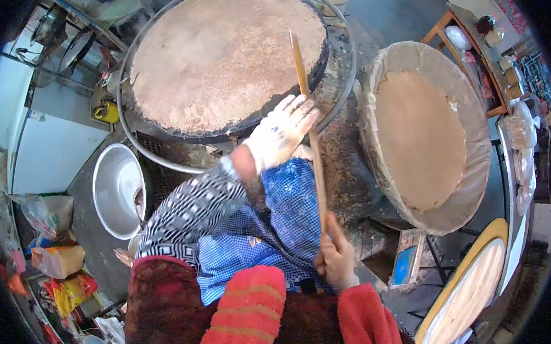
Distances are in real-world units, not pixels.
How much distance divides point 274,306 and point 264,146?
0.832 ft

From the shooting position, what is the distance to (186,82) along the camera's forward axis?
1.409 feet

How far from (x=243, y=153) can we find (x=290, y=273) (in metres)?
0.276

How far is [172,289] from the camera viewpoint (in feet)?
0.585

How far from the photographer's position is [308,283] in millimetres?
347

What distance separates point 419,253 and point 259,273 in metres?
0.733

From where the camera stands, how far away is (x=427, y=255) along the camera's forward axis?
923 millimetres

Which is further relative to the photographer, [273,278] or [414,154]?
[414,154]

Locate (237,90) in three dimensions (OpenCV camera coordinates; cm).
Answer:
(-8.9, -19.5, 42.2)

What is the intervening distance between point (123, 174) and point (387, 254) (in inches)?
59.02

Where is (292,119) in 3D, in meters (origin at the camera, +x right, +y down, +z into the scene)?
(0.032, -0.096, 0.341)

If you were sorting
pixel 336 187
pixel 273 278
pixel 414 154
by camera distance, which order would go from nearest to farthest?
pixel 273 278
pixel 414 154
pixel 336 187

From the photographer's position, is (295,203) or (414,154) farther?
(414,154)

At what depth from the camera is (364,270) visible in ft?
2.939

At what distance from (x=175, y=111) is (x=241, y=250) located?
39.8 cm

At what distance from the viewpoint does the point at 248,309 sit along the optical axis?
16.0 centimetres

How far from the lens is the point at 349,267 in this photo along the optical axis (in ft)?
1.008

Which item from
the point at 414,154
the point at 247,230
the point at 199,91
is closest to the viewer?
the point at 199,91

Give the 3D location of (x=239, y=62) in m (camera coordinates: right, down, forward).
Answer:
(-0.092, -0.282, 0.426)

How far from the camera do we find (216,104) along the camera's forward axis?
1.385 feet

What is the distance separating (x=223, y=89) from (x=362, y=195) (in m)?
0.838

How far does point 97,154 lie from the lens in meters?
1.016

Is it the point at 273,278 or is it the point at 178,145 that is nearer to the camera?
the point at 273,278
